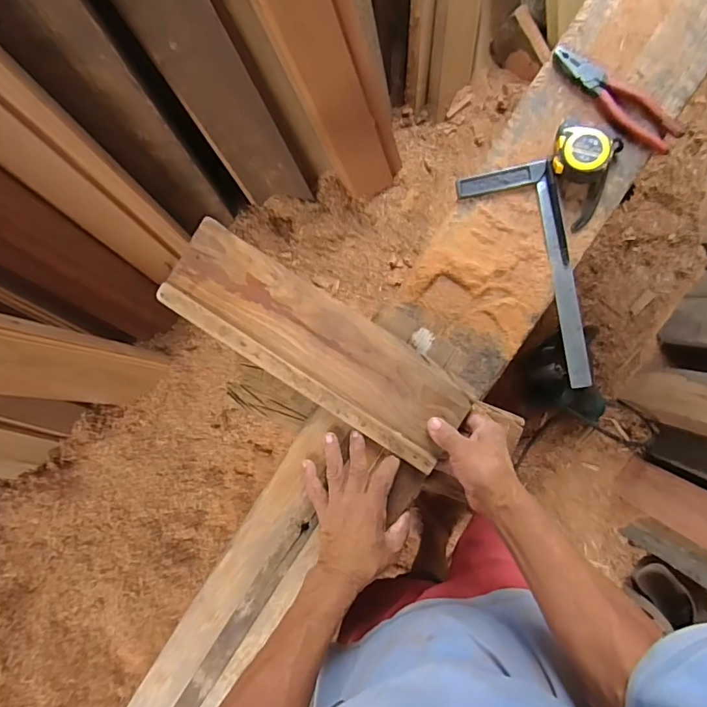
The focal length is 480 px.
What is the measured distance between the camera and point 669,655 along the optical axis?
0.322 metres

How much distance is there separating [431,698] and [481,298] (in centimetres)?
45.6

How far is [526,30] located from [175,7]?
2.276 ft

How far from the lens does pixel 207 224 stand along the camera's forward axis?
2.005 ft

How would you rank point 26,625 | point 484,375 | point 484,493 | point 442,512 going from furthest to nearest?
point 442,512, point 26,625, point 484,375, point 484,493

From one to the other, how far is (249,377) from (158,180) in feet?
1.296

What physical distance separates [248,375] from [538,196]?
0.449m

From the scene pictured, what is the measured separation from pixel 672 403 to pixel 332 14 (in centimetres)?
92.1

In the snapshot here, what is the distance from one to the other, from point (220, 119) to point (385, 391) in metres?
0.543

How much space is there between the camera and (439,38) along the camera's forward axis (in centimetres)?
96.8

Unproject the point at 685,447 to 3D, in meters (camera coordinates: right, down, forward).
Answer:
(0.728, 0.207, 0.990)

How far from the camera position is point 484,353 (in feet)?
2.070

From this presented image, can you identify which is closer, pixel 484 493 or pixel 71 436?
pixel 484 493

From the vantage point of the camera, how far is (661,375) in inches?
40.75

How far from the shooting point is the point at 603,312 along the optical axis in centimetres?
113.1

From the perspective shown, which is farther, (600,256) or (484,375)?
(600,256)

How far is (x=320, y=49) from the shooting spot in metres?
0.728

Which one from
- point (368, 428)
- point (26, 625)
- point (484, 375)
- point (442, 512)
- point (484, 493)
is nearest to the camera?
point (484, 493)

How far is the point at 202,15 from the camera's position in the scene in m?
0.688

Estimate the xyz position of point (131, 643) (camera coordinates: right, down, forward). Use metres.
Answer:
(-0.377, 0.498, 0.819)

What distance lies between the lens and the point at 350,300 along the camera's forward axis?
93.3 cm

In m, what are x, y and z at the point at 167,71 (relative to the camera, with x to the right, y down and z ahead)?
(-0.257, -0.392, 0.731)

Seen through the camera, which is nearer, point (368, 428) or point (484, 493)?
point (484, 493)
